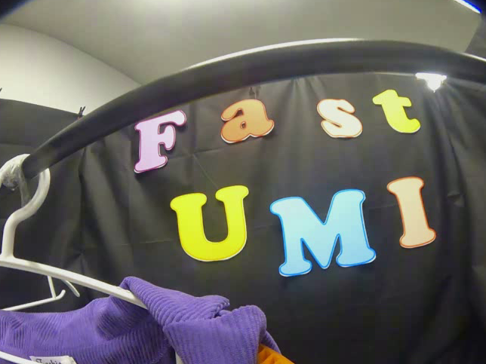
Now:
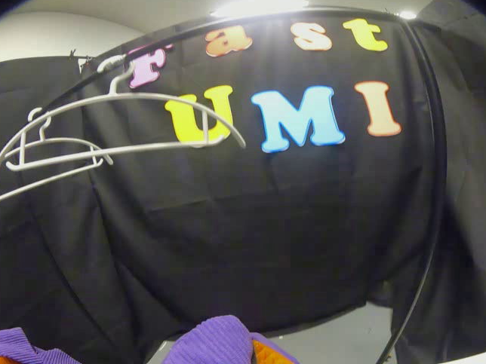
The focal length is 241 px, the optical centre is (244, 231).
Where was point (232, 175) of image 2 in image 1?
[241, 296]
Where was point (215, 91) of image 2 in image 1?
[228, 192]
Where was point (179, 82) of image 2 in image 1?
[188, 174]
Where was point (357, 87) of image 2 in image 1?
[389, 186]
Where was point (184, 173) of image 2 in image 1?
[186, 288]
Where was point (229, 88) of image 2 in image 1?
[244, 189]
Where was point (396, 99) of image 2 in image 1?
[431, 196]
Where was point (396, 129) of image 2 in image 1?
[431, 236]
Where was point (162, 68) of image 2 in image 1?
[171, 152]
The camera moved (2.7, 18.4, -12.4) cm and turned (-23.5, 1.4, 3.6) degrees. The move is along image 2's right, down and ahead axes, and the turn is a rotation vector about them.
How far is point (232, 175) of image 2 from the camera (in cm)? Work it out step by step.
Same point in image 1: (241, 296)
Lens distortion: too large to triangulate
Depth by eye ≈ 101.8 cm
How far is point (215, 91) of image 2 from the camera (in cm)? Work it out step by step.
Same point in image 1: (228, 192)
Lens distortion: too large to triangulate
Depth by eye ≈ 90.2 cm
